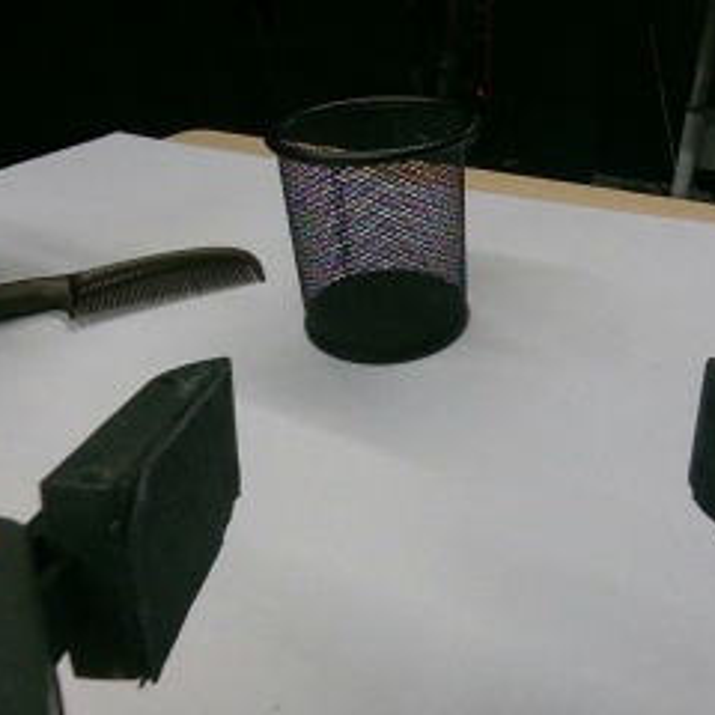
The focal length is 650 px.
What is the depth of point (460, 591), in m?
0.200
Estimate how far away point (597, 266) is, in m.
0.366
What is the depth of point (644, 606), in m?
0.192
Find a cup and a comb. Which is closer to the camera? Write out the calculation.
Cup: at (400, 290), depth ≈ 28.1 cm
Comb: at (195, 272), depth ≈ 36.9 cm
Compare the depths: 28.1 < 36.9
Answer: cup
